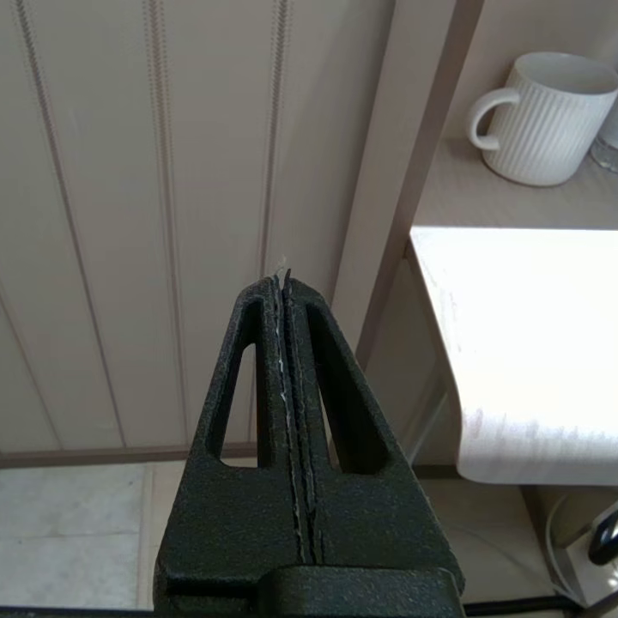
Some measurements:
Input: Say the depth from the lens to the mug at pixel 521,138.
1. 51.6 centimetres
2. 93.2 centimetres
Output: 1
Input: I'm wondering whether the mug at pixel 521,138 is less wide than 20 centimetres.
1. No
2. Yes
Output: 2
